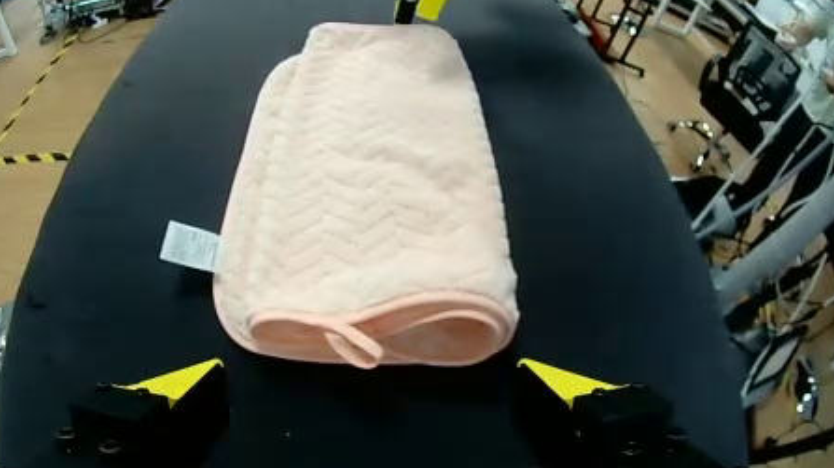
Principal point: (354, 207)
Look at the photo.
Operator: What is the camera-relative position of the small tag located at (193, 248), in centimeters, with the axes x right, y up, z backward?
Robot: (-12.4, -2.4, -26.9)
